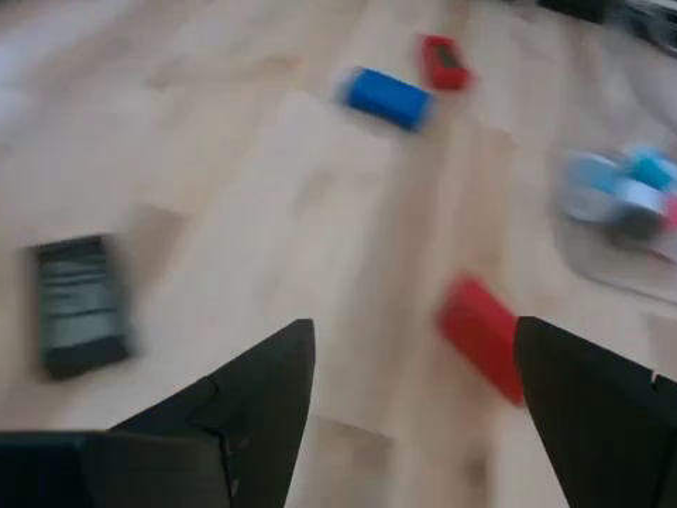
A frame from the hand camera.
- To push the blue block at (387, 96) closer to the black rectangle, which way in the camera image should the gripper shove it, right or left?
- Left
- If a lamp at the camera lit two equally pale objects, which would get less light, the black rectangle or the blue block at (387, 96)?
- The blue block
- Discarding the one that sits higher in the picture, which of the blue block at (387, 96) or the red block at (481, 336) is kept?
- The red block
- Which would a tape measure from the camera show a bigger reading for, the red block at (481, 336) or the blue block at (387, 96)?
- The blue block
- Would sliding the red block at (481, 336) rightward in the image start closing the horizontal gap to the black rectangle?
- No
